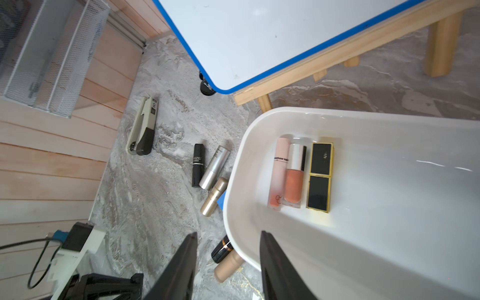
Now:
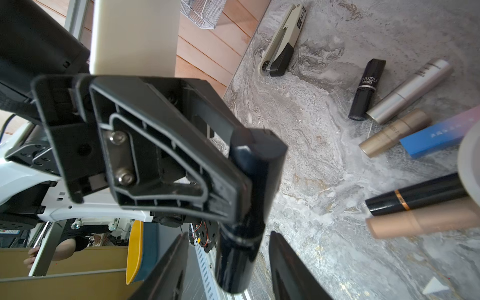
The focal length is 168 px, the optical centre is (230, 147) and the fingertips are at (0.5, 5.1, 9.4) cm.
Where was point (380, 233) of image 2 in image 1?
[221, 277]
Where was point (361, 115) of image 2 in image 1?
[198, 184]
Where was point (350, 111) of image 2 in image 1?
[192, 182]
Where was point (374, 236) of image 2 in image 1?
[220, 281]
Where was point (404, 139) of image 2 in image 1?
[219, 199]
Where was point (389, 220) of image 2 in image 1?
[223, 264]
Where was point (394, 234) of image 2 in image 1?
[228, 273]
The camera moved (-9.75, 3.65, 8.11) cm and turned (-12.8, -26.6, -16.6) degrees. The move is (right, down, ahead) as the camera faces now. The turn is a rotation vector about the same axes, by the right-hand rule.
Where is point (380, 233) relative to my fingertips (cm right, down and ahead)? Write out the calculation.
In image 1: (221, 277)
Lens distortion: small
With the camera's turn undone = (221, 277) rotated by (12.8, 26.6, 16.6) degrees = (268, 232)
Shift in x = 268 - 380 = -112 px
Pixels from centre = 268 - 230 = 38 px
Depth = (focal length * move right - pixels from centre * move ahead) / shift = (168 * (-9.75) - 38 * 8.11) / (-112) = (-1638 - 308.18) / (-112) = -1946.18 / (-112) = 17.4 cm
Right of the camera ~ 15.6 cm
Down from the camera ~ 8.3 cm
Offset = (right, down, depth) - fingertips = (15.6, 8.3, 17.4) - (0.5, 5.1, 9.4) = (15.1, 3.2, 8.0) cm
Would closing now pinch that exact spot? no
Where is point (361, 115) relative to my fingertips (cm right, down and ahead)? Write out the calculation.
In image 1: (198, 184)
Lens distortion: small
With the camera's turn undone = (198, 184) rotated by (12.8, 26.6, 16.6) degrees = (273, 147)
Shift in x = 273 - 361 = -88 px
Pixels from centre = 273 - 230 = 43 px
Depth = (focal length * move right - pixels from centre * move ahead) / shift = (168 * (-9.75) - 43 * 8.11) / (-88) = (-1638 - 348.73) / (-88) = -1986.73 / (-88) = 22.6 cm
Right of the camera ~ 17.8 cm
Down from the camera ~ -4.1 cm
Offset = (right, down, depth) - fingertips = (17.8, -4.1, 22.6) - (0.5, 5.1, 9.4) = (17.3, -9.2, 13.2) cm
Would closing now pinch that exact spot? no
